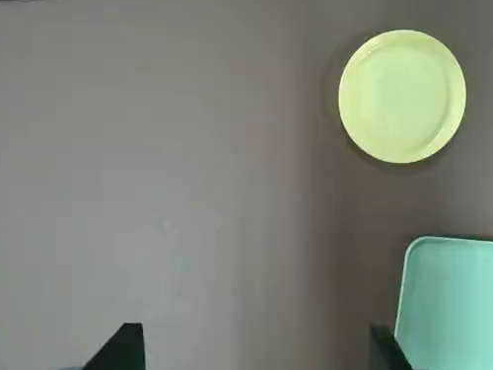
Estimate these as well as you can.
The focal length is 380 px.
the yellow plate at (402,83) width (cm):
19
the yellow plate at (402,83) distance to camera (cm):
55
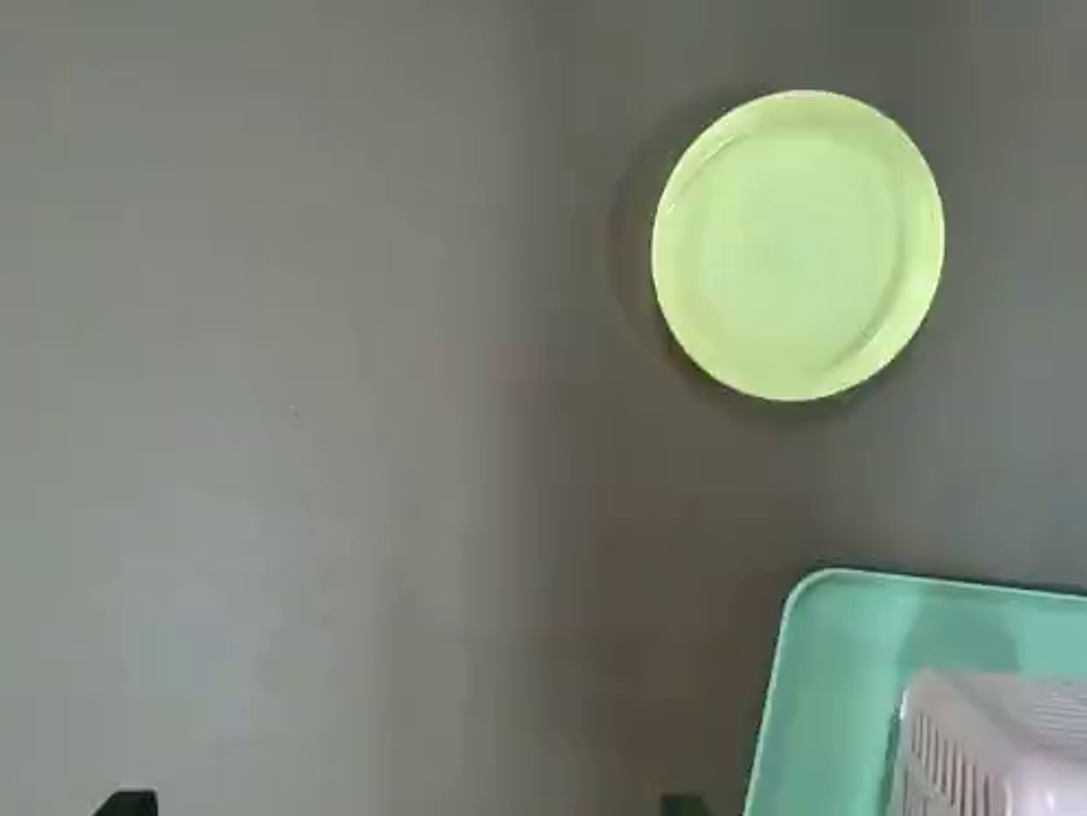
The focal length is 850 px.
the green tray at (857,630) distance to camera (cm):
58
